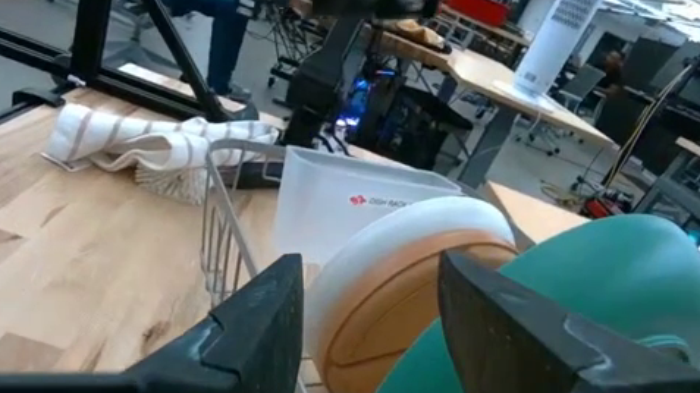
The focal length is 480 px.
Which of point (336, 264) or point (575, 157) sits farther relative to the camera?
point (575, 157)

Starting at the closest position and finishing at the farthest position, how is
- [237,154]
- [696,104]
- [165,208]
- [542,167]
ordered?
[165,208] → [237,154] → [696,104] → [542,167]

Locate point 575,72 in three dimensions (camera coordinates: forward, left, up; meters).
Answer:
(4.932, -2.278, 1.255)

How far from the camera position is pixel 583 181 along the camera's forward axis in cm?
437.4

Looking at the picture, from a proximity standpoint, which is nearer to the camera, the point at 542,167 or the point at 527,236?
the point at 527,236

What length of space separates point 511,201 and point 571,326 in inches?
41.86

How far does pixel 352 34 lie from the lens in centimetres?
73.6

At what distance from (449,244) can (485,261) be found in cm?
3.2

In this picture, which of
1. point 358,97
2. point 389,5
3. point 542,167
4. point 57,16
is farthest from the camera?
point 542,167

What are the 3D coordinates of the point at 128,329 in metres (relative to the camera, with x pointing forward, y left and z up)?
(0.377, 0.182, -0.109)

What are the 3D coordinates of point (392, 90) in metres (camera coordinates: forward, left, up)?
(2.759, -0.240, 0.613)

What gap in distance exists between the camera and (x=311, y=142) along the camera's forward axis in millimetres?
781

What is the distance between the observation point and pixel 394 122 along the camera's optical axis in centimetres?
285.3

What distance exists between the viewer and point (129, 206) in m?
0.517

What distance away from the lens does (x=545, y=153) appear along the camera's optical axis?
5.022 m

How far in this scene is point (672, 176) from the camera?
12.111 feet

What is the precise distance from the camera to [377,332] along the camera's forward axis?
12.92 inches

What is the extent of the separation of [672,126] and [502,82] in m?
2.234

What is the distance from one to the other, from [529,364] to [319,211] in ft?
1.297

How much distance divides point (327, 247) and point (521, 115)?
2.033 meters

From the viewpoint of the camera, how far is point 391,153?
290.0 cm

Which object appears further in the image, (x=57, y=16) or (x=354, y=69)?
(x=57, y=16)

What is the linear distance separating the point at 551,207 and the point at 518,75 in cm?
126.7
